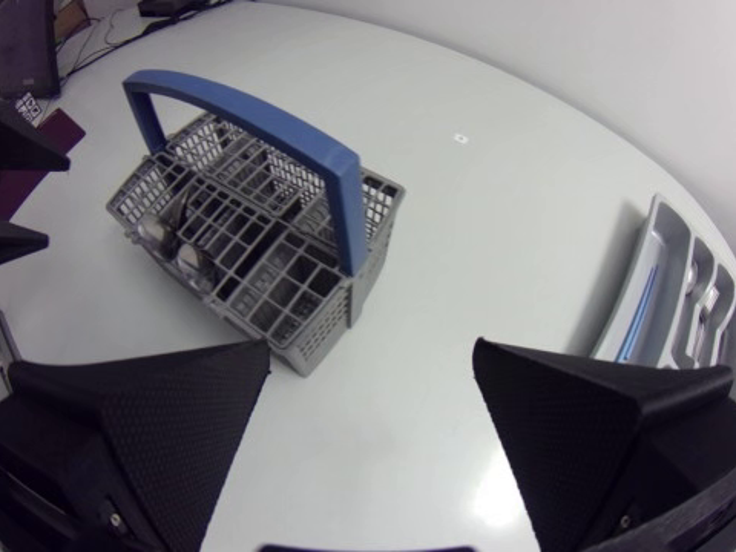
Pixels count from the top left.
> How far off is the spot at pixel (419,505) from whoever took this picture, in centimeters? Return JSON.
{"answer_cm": 25.9}
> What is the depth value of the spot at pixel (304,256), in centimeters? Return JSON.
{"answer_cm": 22.7}
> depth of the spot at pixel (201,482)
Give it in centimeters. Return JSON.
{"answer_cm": 6.6}
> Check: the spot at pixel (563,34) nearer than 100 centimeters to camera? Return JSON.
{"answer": true}
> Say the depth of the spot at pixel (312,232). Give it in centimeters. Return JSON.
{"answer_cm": 23.3}
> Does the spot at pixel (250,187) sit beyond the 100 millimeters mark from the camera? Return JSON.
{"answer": true}
